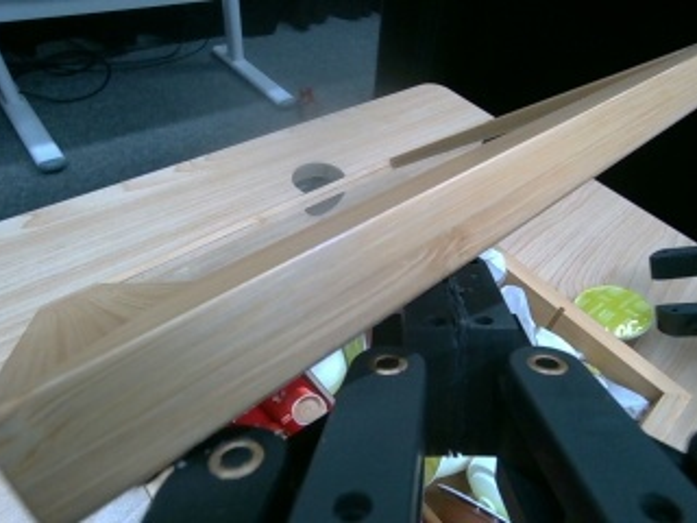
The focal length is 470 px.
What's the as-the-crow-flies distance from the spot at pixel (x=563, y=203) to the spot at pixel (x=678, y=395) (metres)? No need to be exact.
0.26 metres
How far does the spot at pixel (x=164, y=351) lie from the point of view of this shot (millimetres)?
58 millimetres
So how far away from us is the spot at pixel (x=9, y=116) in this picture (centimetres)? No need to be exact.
151 centimetres
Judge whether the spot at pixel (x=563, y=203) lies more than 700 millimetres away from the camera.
no
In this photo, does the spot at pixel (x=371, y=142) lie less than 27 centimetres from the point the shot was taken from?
no
